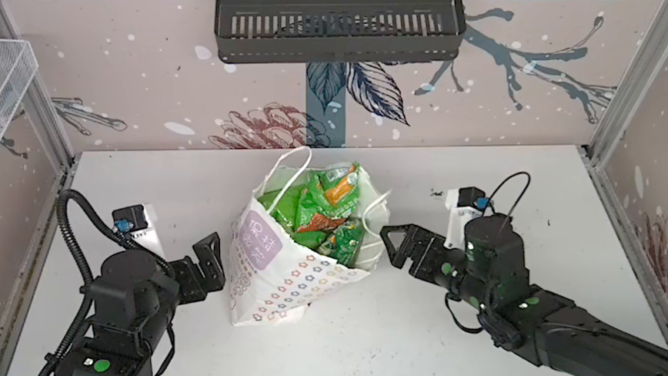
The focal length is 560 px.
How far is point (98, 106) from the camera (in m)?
1.173
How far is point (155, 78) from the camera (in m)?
1.120
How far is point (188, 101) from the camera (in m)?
1.168
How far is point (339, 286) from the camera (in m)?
0.842
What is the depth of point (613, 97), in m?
1.161
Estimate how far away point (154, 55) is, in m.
1.082
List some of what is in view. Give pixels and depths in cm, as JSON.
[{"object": "black hanging wire basket", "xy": [295, 21], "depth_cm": 107.6}]
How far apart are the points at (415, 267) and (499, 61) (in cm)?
55.1
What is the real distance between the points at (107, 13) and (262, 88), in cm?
32.1
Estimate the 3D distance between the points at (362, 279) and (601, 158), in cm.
75.4
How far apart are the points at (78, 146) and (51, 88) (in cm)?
15.5
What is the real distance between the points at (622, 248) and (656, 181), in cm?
14.7
